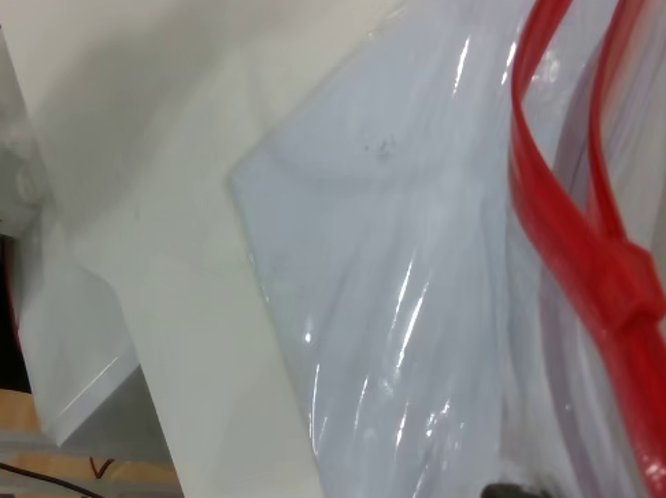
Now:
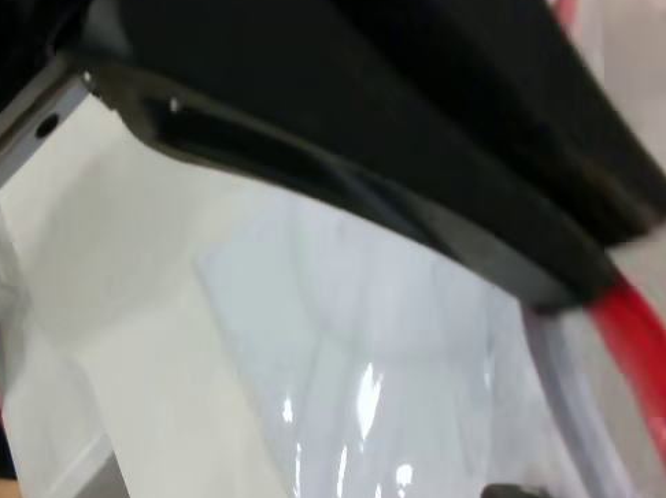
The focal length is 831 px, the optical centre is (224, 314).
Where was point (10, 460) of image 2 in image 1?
[25, 375]
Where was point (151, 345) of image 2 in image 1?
[187, 264]
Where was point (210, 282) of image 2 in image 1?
[254, 201]
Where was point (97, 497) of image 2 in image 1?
[112, 416]
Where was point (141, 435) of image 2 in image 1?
[173, 357]
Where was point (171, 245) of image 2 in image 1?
[213, 160]
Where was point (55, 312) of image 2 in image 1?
[85, 226]
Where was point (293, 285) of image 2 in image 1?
[346, 207]
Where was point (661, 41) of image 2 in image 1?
out of view
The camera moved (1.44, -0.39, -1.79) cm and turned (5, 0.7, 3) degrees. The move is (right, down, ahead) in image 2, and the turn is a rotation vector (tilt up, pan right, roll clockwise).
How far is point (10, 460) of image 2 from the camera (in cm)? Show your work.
Match in image 1: (25, 375)
Lens distortion: small
Without the rotation = (25, 375) rotated by (-5, -0.7, -3) degrees = (17, 460)
Parallax in x = 17 - 10 = 7 px, too small to triangulate
Depth by eye ≈ 113.0 cm
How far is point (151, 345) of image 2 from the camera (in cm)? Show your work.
Match in image 1: (187, 264)
Lens distortion: small
Without the rotation = (187, 264) rotated by (-5, -0.7, -3) degrees = (176, 339)
Parallax in x = 176 - 151 = 25 px
Pixels from centre = 176 - 224 = -48 px
Depth = (focal length · move right - pixels from centre · move ahead) / parallax = (831 · 1.44 - (-48) · (-1.79)) / 25 = (1196.64 - 85.92) / 25 = 1110.72 / 25 = 44.4 cm
